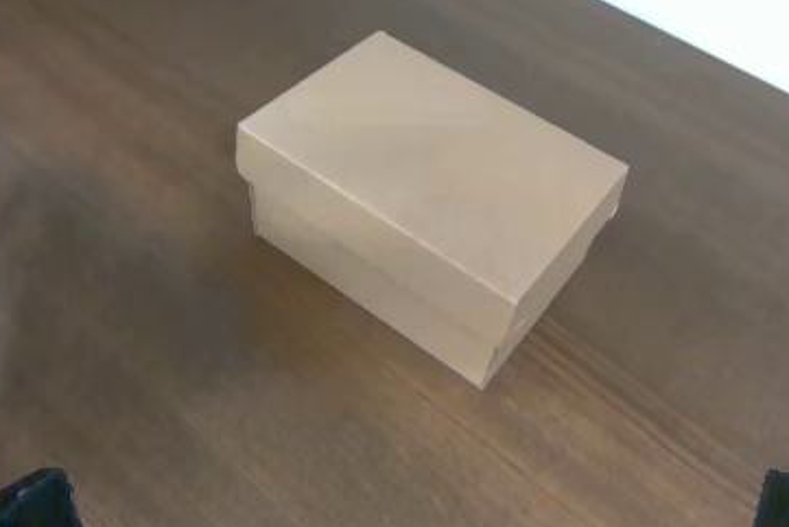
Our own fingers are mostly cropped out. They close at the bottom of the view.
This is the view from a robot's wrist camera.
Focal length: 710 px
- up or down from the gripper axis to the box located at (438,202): down
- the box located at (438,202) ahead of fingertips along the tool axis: 30 cm
